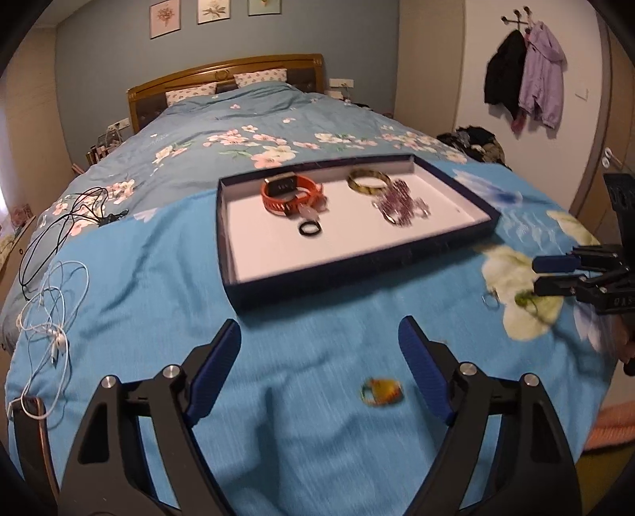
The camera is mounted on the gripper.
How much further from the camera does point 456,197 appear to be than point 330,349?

approximately 14.0 cm

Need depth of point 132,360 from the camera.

approximately 13.0 cm

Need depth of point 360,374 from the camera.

approximately 13.9 cm

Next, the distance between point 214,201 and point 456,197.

approximately 32.6 cm

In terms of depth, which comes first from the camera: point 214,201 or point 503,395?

point 503,395

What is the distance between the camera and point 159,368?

approximately 13.0 cm

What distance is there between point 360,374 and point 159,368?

approximately 13.7 cm

